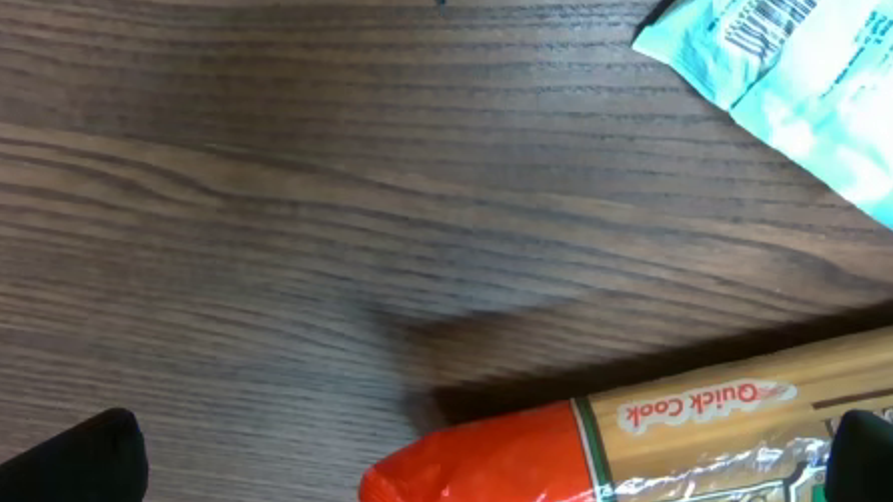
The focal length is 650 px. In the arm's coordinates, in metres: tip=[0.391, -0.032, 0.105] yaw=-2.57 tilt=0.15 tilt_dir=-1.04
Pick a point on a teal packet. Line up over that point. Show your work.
Teal packet: pixel (873, 17)
Where the gripper would land: (472, 218)
Gap right in the image ~ 0.098 m
Gap up in the image ~ 0.060 m
Image right, in the arm's axes = (cos(yaw), sin(yaw)) = (cos(-2.57), sin(-2.57)) = (-0.841, -0.541)
Image up, in the arm's axes = (-sin(yaw), cos(yaw)) = (0.541, -0.841)
Move = gap right * image right + gap up * image up = 0.098 * (-0.841, -0.541) + 0.060 * (0.541, -0.841) = (-0.050, -0.103) m
Target = tip + move = (0.391, -0.032) + (-0.050, -0.103) = (0.341, -0.135) m
Length of the move = sqrt((-0.050)**2 + (-0.103)**2) = 0.114 m
Already lined up (within 0.02 m)? 0.114 >= 0.02, so no
